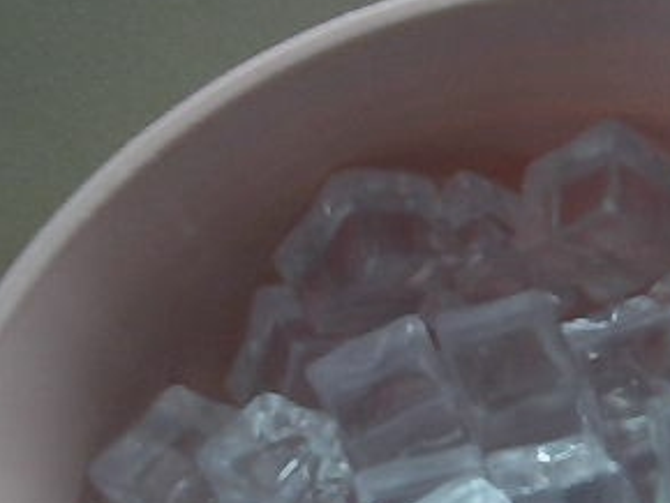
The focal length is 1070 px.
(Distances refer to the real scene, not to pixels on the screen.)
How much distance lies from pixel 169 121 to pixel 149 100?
0.350 ft

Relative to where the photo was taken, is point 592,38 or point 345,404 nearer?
point 592,38

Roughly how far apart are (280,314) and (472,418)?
41 millimetres

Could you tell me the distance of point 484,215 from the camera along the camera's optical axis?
192 mm

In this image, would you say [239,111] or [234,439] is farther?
[234,439]

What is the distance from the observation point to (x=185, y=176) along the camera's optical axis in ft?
0.51

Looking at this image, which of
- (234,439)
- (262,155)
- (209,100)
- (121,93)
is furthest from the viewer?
(121,93)

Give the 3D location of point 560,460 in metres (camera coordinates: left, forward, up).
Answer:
(-0.037, 0.171, -0.034)

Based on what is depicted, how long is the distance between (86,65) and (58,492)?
108mm

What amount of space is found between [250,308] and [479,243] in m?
0.04

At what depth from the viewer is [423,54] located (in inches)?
6.01

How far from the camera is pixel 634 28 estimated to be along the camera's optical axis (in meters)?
0.15

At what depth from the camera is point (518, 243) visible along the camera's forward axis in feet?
0.62

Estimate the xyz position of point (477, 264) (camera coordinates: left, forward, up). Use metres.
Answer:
(-0.025, 0.190, -0.002)

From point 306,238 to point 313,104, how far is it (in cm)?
4.0

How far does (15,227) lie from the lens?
0.25 meters

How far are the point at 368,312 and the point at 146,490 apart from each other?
0.165 ft

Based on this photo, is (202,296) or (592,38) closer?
(592,38)

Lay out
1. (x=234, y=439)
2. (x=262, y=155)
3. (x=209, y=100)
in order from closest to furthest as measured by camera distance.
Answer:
(x=209, y=100) → (x=262, y=155) → (x=234, y=439)

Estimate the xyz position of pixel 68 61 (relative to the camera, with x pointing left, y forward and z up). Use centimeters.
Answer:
(6.0, 24.9, 4.3)

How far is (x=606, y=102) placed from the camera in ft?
0.58

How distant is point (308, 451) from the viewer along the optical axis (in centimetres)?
18.1

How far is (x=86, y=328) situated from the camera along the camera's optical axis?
0.16 meters
